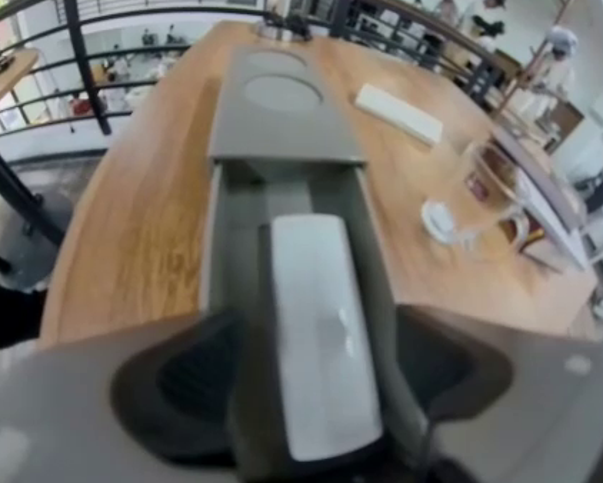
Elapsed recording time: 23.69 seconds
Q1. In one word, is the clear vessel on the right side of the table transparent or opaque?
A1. Transparent

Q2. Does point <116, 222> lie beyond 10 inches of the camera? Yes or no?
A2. no

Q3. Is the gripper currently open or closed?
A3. The gripper is open.

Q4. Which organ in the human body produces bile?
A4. The liver

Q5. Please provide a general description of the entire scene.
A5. A wooden table holds a long grey organizer with a smooth white object in its compartment, along with another white rectangular item and a transparent vessel with a handle. The two dark fingers of a gripper are visible in the foreground. Dark railings and people appear in the background.

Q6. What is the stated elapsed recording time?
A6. 23.69 seconds

